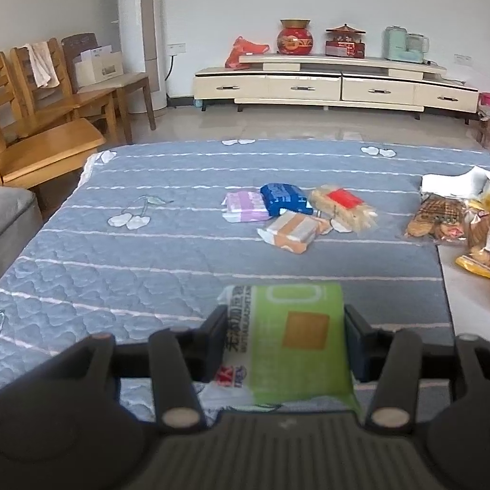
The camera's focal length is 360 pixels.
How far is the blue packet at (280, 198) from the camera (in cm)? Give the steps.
Actual size ≈ 5.2 cm
Edge pixels: (264, 200), (306, 197)
Size in pixels = sqrt((306 - 264)^2 + (200 - 197)^2) = 42 px
Distance = focal length * actual size / size in pixels = 360 * 5.2 / 42 = 44.6 cm
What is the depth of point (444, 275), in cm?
34.5
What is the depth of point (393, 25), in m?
2.288
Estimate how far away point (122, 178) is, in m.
0.544
